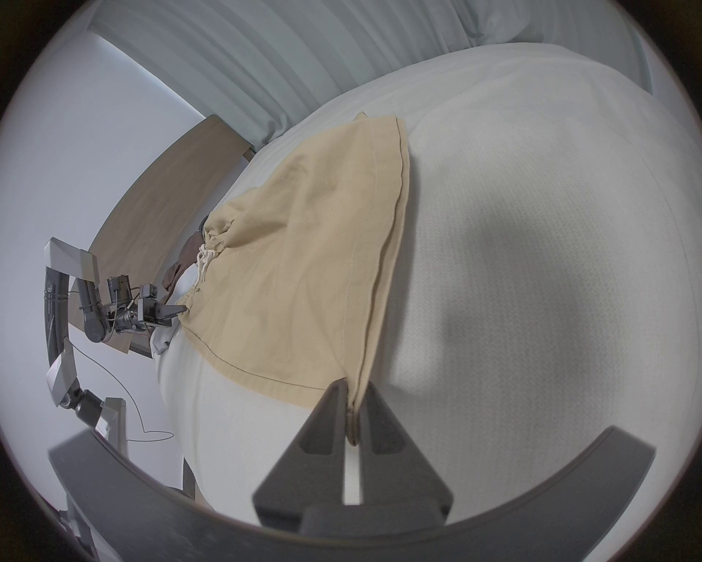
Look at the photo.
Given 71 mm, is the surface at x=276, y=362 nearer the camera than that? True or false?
False.
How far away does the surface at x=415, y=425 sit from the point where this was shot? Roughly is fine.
70 mm.
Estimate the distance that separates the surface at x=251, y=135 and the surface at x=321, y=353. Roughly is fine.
1523 mm.
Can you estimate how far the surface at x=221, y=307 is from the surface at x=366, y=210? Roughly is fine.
212 mm.
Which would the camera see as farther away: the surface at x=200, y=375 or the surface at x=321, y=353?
The surface at x=200, y=375.
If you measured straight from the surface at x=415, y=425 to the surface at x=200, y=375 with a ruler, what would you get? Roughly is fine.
279 mm.
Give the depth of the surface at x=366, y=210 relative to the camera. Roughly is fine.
119 mm.
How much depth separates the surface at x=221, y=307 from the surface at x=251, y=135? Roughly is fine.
792 mm.
